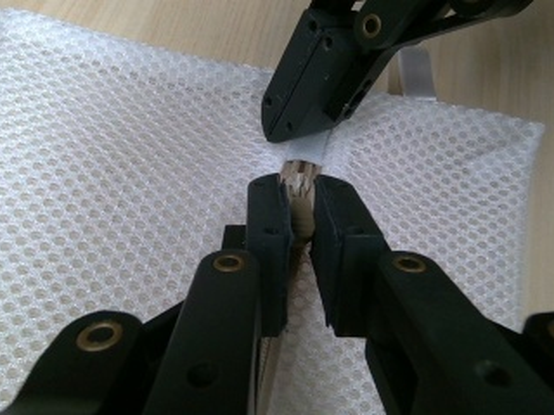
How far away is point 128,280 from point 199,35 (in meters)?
0.10

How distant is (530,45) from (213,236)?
0.521 ft

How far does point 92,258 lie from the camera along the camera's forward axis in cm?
11.4

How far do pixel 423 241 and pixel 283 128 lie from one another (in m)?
0.06

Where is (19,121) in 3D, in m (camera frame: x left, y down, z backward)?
(0.086, -0.029, -0.123)

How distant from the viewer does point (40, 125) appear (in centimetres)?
12.5

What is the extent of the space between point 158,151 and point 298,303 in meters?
0.07

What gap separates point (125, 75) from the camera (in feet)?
0.44

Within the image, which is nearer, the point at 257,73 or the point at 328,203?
the point at 328,203

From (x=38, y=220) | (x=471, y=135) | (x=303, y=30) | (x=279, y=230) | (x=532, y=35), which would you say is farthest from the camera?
(x=532, y=35)

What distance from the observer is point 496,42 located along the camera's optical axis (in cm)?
16.1

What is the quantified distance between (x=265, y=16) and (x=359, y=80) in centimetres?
7.5

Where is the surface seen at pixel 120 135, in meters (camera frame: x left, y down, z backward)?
(0.054, -0.025, -0.127)

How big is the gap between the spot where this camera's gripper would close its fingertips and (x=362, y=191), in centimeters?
2.9

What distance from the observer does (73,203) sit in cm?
11.8

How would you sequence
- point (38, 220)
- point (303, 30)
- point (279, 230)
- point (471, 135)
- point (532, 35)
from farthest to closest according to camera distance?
point (532, 35), point (471, 135), point (38, 220), point (303, 30), point (279, 230)

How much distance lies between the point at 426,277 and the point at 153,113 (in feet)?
0.36

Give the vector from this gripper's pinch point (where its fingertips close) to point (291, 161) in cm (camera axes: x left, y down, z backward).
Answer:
(0.4, -2.1, -0.5)

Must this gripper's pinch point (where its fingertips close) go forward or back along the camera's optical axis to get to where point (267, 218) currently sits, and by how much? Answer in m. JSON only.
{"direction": "back", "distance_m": 0.038}

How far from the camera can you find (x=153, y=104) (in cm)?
13.4

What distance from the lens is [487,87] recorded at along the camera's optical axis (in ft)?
0.50

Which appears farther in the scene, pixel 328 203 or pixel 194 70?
pixel 194 70

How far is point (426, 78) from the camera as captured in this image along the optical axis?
0.15m

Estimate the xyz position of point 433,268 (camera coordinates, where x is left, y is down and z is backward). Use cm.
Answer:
(-2.7, 1.1, -6.5)

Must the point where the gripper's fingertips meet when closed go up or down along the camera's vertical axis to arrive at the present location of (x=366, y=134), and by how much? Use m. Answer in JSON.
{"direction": "up", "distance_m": 0.033}

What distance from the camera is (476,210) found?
13.3cm

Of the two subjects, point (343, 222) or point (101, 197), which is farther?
point (101, 197)
